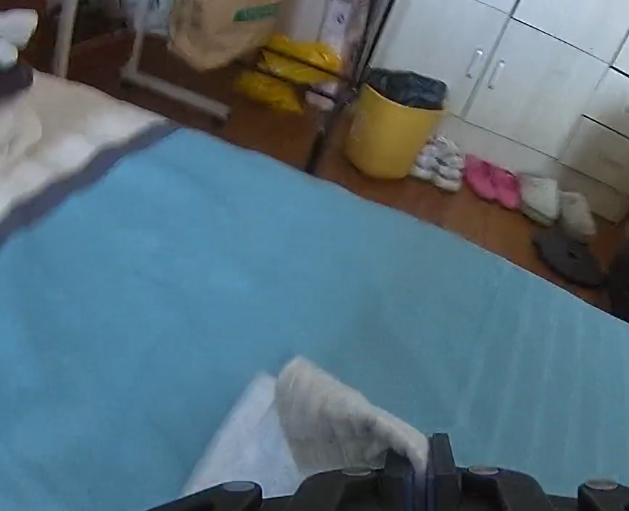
- how much further back is the spot at pixel [163, 45] compared to the spot at pixel [398, 405]
I need it in feet.
- 3.9 ft
- What is the depth value of the spot at pixel [342, 11] (feet)?
- 5.2 ft
- How far does the spot at pixel [530, 139] lie from the point of view of this shot (feet)?
- 5.3 ft
- Work out how far the spot at pixel [194, 296] is from the camera's viewpoint. I need it in feet.
- 1.1 ft
- Camera distance of the spot at pixel [494, 278] (feet)?
- 1.4 ft
- In this picture, how far from the camera is the spot at pixel [508, 70] (feet)?
- 5.0 ft
- Please estimate how far the spot at pixel [494, 278] lies from the spot at pixel [342, 11]. I need it in feet.
- 4.6 ft
